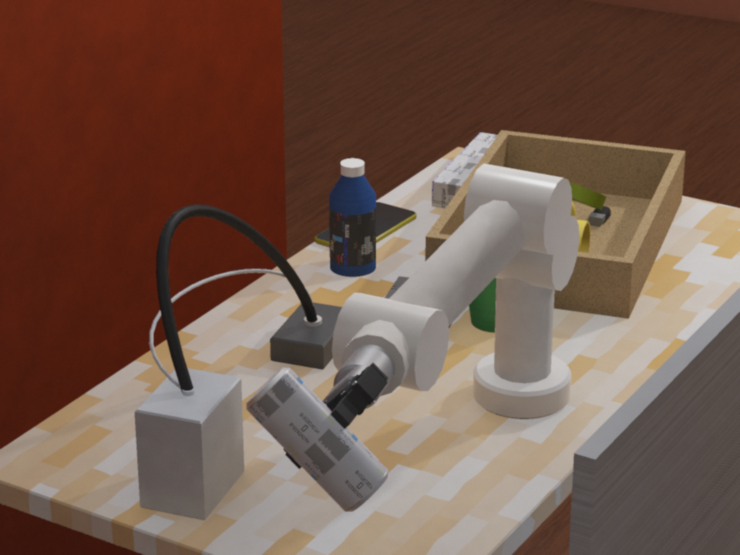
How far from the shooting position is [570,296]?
2447mm

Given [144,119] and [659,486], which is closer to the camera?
[659,486]

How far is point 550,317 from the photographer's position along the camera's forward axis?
7.213 feet

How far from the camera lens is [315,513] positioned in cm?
203.7

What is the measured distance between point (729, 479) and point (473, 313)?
0.49m

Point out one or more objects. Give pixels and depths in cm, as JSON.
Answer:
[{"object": "bottle", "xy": [352, 222], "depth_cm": 251.0}]

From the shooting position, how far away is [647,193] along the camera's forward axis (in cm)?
275.8

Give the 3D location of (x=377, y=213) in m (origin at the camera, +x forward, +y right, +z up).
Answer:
(2.704, 0.010, 0.086)

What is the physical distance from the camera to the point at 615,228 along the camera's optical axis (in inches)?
105.19

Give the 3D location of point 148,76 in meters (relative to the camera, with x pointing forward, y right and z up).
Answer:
(2.777, -0.309, 0.280)

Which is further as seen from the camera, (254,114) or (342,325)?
(254,114)

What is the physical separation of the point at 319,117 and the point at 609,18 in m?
1.19

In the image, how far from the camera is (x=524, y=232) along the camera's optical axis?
2.09m

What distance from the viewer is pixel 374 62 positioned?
18.593ft

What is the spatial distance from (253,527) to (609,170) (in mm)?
961

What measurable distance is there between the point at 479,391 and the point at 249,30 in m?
0.94

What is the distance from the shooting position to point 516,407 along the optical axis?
220.2 cm

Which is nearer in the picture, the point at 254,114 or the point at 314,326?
the point at 314,326
